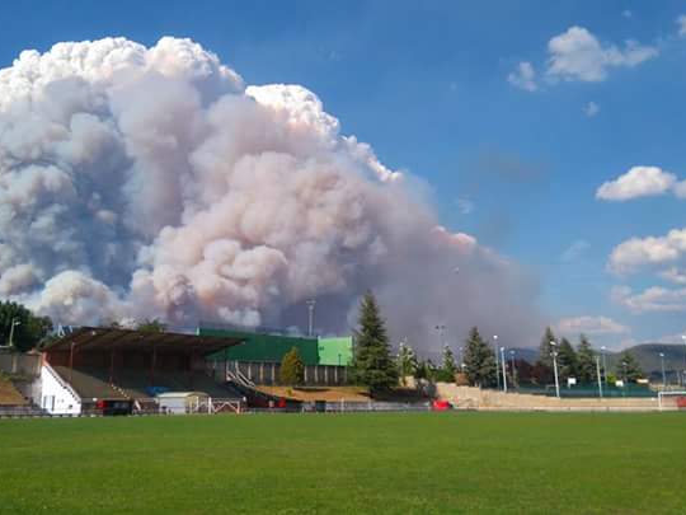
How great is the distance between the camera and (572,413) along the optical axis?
187 ft

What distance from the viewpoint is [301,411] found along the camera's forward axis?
64.3m

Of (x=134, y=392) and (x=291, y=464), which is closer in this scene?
(x=291, y=464)

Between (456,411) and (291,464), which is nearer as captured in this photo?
(291,464)

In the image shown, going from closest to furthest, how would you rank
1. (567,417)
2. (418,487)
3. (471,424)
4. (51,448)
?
1. (418,487)
2. (51,448)
3. (471,424)
4. (567,417)

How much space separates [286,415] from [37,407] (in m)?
19.6

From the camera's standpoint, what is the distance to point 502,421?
40.4 meters

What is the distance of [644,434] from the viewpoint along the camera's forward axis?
2697cm

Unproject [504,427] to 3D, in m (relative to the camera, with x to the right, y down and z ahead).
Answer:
(7.62, 8.04, 32.65)

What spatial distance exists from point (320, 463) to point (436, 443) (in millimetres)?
7766

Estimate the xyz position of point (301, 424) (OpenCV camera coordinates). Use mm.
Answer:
(-2273, 9110, 37242)

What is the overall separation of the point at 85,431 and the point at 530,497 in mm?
23059

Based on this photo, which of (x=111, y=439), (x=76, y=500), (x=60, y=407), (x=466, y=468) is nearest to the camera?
(x=76, y=500)

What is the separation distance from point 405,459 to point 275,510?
25.9 ft

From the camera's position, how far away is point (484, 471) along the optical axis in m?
14.2

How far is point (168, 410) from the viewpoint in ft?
199

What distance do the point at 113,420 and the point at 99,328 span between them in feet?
74.1

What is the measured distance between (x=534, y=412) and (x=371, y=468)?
5093cm

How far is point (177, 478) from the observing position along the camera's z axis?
12.4 meters

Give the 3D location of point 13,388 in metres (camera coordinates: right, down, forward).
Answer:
(-30.26, 12.03, 61.10)

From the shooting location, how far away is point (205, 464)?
1498 centimetres

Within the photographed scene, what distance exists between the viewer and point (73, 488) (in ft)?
36.0

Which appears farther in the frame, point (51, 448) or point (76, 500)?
point (51, 448)
